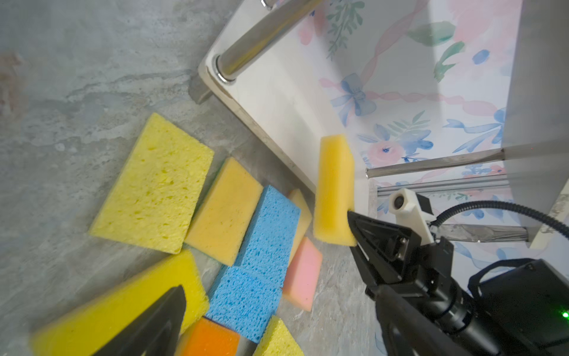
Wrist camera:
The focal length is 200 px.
Give me the in-plane correction for aiming the gripper at the unsqueezed sponge @ (244, 299).
Roughly 46 millimeters to the left and 163 millimeters down.

Find: distance between gripper tips and the pale yellow sponge @ (147, 210).
162 millimeters, roughly.

Camera distance of the unsqueezed sponge @ (244, 299)?
The unsqueezed sponge @ (244, 299) sits about 267 millimeters away.

